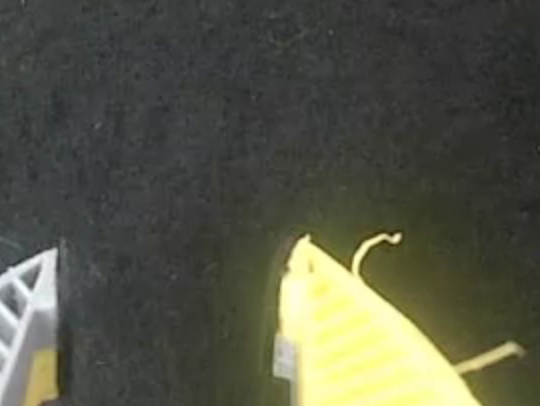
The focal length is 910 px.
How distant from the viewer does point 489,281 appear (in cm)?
18.0

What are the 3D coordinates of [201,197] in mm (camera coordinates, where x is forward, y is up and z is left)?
(176, 1, 13)

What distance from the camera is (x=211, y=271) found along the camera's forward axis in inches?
6.81

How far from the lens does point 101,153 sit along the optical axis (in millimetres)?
176

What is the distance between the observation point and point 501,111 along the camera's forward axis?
0.189 meters

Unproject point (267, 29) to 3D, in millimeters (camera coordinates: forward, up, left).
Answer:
(187, 36, 1)

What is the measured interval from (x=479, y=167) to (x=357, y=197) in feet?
0.082

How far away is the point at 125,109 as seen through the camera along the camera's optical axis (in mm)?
178

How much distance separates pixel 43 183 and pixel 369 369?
8.6 cm

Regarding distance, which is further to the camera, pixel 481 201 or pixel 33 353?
pixel 481 201

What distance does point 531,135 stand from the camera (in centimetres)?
18.8

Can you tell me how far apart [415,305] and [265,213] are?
0.107 feet

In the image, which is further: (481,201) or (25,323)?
(481,201)

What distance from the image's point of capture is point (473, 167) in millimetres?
185

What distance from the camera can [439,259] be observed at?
0.180m

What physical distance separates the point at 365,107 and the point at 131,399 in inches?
2.88

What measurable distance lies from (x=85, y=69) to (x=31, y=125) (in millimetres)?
16

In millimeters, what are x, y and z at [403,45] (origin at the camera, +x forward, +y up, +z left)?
(190, 32, -27)

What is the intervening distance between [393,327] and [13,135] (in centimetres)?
9.1

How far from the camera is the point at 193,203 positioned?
0.176m

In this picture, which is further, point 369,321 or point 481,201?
point 481,201
